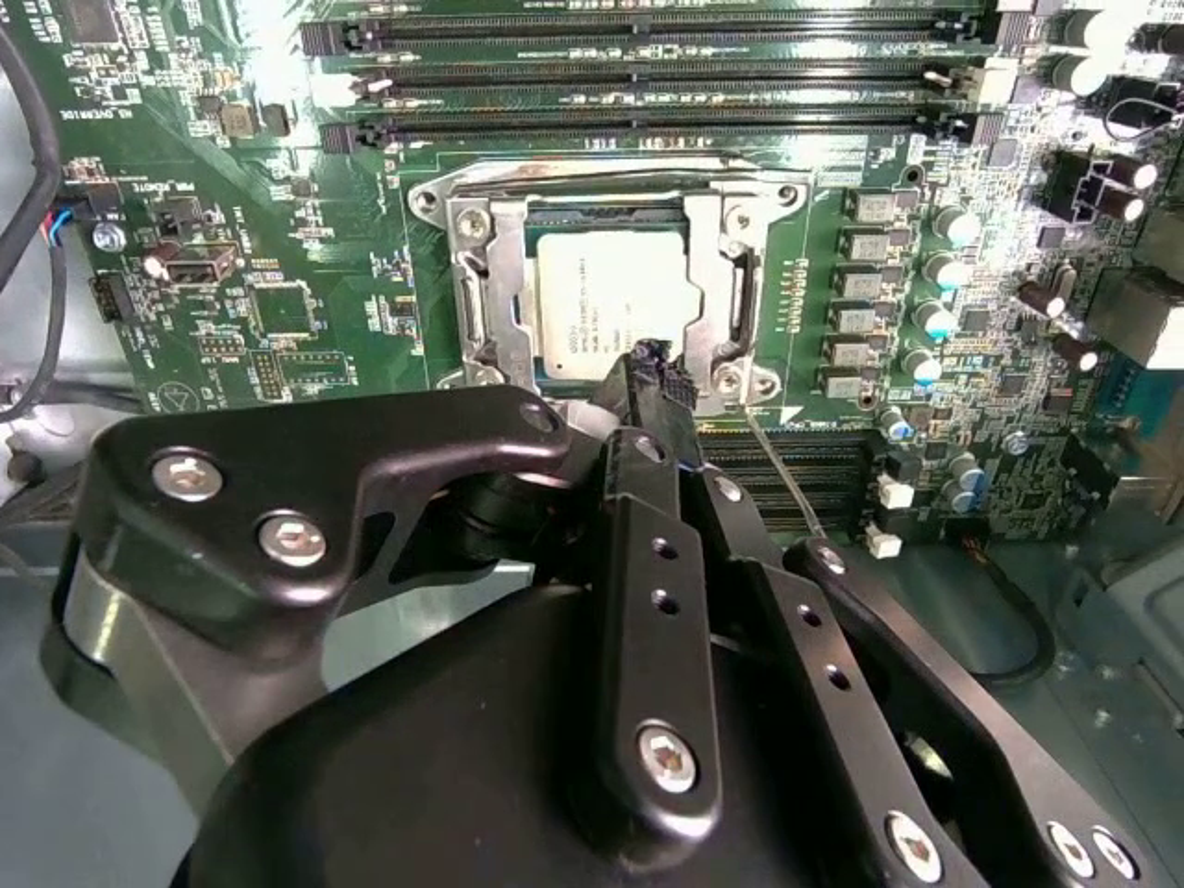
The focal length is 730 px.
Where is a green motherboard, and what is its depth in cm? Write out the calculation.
Pixel: (343, 198)
Endpoints: (95, 269), (1105, 269)
Span in the image = 1105 - 95 = 1010 px
Actual span ≈ 28.0 cm
Distance = focal length * actual span / span in the image = 730 * 28.0 / 1010 = 20.2 cm
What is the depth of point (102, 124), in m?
0.182
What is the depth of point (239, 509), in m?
0.070
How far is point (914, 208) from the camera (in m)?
0.191
